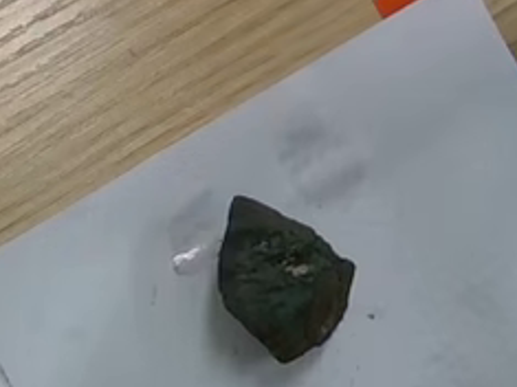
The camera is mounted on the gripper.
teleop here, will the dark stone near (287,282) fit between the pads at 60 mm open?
Yes.
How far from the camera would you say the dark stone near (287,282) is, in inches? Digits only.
6
